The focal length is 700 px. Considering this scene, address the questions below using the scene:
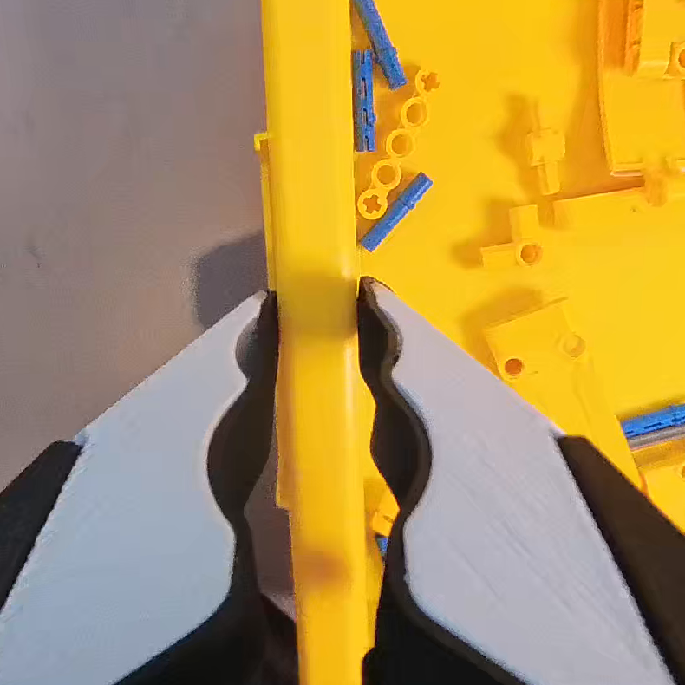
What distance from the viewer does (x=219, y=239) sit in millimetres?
189

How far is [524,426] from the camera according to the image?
0.097 metres

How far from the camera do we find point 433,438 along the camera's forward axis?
95 millimetres

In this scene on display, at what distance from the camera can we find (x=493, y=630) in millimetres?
69

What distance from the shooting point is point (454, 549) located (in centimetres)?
7.8

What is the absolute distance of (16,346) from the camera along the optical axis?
192mm

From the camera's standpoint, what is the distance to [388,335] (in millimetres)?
119

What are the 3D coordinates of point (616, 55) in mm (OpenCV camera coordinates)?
(68, -70, 178)

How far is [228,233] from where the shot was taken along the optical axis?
18.9 centimetres

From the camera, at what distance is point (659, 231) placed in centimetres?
18.6
